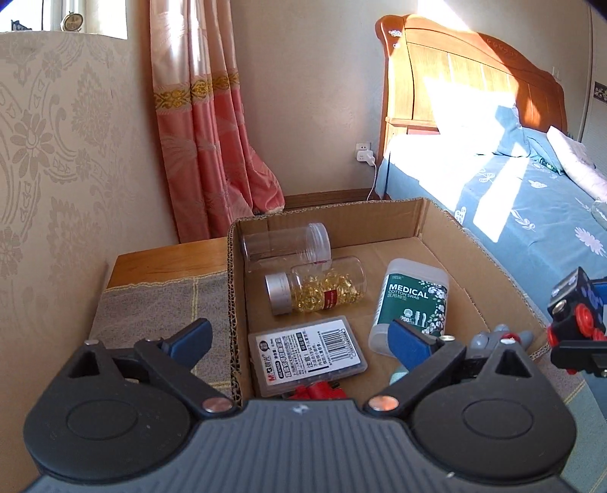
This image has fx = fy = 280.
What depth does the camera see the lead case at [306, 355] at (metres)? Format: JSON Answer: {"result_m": 0.223}
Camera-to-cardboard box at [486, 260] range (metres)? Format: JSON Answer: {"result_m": 0.245}
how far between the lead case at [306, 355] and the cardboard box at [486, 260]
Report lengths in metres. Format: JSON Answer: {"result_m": 0.202}
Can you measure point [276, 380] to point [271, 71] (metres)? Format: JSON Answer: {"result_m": 1.268}
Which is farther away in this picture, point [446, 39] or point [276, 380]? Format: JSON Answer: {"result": "point [446, 39]"}
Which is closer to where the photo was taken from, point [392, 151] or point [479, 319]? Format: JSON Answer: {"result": "point [479, 319]"}
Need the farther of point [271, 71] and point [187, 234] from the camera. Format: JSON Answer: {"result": "point [271, 71]"}
